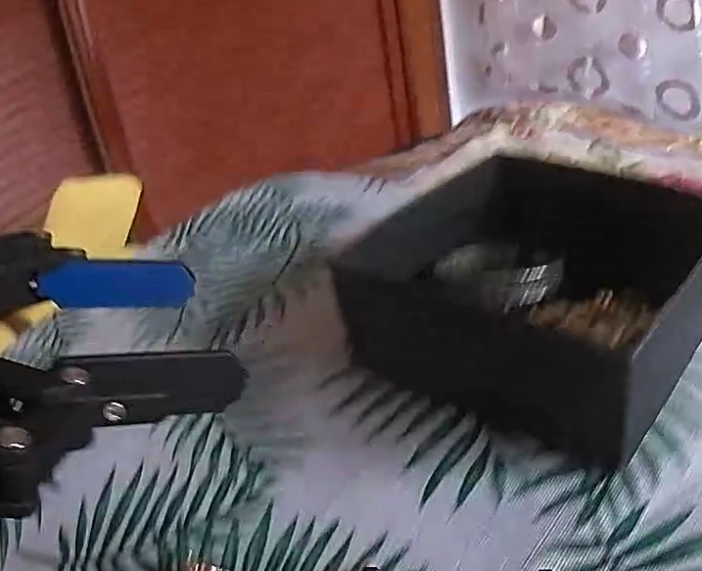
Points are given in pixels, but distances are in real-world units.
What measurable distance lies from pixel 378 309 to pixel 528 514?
9.4 centimetres

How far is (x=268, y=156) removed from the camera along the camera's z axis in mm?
1156

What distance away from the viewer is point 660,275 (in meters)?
0.25

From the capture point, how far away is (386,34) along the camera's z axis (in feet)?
4.26

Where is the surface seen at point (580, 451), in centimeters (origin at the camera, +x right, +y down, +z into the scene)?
(7.7, 5.5, 18.8)

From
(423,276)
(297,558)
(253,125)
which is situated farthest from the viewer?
(253,125)

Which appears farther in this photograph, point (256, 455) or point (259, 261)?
point (259, 261)

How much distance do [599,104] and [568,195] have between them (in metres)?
1.96

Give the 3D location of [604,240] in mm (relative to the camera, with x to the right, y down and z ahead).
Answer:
(119, -26, 272)

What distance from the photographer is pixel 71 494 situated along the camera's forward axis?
9.49 inches

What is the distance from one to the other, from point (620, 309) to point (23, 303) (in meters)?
0.24

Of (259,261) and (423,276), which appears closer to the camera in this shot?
(423,276)

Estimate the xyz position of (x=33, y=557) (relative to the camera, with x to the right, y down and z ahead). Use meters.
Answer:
(-0.141, 0.104, 0.214)

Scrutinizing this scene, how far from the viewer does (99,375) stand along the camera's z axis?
14.0cm

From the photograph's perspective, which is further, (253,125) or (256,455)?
(253,125)

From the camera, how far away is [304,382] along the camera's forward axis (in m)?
0.27

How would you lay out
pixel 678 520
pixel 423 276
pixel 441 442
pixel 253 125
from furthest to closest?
1. pixel 253 125
2. pixel 423 276
3. pixel 441 442
4. pixel 678 520

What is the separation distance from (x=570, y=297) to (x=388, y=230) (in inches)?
3.58

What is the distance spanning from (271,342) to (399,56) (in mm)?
1200

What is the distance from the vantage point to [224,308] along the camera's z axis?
0.34 m

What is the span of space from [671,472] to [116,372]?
17.8 cm

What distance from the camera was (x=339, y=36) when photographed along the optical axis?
1207 mm

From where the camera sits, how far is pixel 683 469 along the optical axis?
0.18 meters
